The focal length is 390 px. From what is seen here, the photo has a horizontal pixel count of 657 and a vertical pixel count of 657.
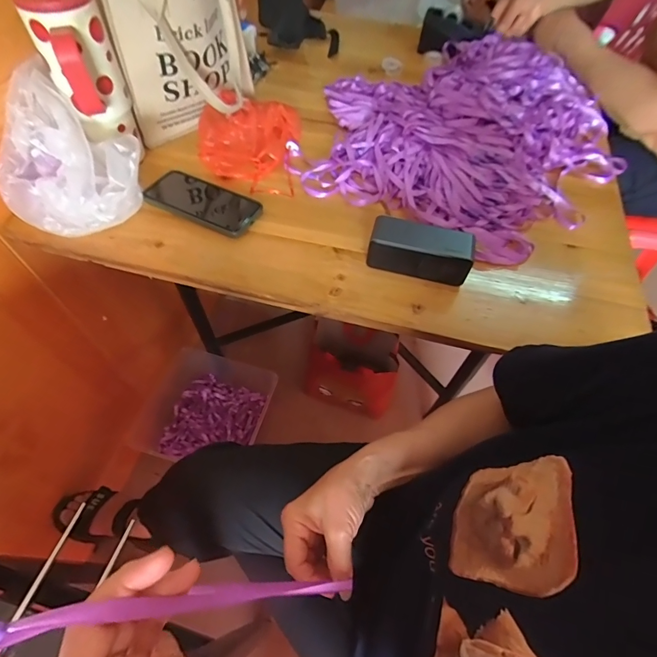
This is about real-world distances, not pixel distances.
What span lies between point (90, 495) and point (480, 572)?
862mm

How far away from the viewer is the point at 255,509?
45.7 cm

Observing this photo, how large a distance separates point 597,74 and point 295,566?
0.979 metres

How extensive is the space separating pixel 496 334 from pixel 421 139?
33.1 cm

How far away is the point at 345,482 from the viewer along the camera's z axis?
37.4 centimetres

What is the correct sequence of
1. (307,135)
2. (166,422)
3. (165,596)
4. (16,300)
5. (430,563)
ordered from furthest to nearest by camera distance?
(166,422), (307,135), (16,300), (430,563), (165,596)

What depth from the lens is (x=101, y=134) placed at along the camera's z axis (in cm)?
56.6

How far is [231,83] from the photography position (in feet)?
2.134

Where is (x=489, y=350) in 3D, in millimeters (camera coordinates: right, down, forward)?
(197, 27, 477)

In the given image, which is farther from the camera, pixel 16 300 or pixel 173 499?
pixel 16 300

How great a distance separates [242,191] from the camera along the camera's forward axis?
0.598 m

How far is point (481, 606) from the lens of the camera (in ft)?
0.889

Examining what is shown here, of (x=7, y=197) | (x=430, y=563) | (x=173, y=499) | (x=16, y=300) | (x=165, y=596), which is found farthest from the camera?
(x=16, y=300)

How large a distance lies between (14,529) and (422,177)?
0.988 m

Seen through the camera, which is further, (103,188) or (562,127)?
(562,127)

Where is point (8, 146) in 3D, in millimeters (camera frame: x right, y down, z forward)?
(-429, -245, 524)

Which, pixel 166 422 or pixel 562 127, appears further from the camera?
pixel 166 422

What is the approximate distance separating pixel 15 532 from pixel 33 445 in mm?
191

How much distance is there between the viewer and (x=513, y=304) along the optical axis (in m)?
0.509

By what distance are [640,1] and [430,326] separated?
1.601 meters

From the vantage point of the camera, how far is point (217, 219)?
801 mm

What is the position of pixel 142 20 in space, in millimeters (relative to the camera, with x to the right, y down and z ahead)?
(-246, -407, 516)

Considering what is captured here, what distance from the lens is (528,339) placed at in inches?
18.90
